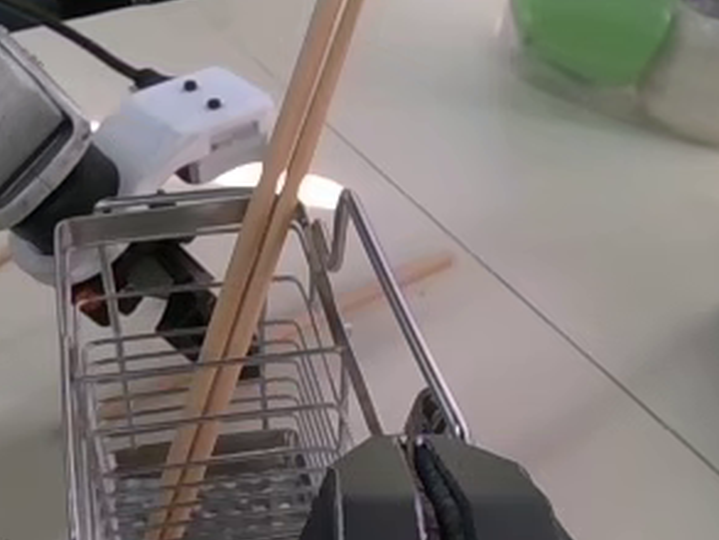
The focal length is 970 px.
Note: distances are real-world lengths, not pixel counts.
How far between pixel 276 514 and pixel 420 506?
307 mm

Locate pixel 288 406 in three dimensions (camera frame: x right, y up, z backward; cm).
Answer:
(-3.0, -5.7, -40.3)

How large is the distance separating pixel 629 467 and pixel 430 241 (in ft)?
0.624

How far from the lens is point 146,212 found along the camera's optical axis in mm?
303

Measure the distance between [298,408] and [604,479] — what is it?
0.489 ft

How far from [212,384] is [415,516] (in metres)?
0.250

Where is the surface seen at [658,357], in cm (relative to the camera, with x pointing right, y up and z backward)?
(15.2, -4.6, -50.6)

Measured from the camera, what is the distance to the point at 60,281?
0.291 metres

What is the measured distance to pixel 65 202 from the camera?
362 mm

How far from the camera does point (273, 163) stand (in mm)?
312

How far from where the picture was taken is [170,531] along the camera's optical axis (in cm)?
32.3

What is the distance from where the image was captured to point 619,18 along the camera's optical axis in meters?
0.642

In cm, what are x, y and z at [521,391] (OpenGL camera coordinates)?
(7.8, -6.0, -47.5)

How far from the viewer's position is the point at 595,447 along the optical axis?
44.8 centimetres

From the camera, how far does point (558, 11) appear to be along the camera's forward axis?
0.659 metres

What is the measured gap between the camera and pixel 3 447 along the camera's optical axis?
16.37 inches
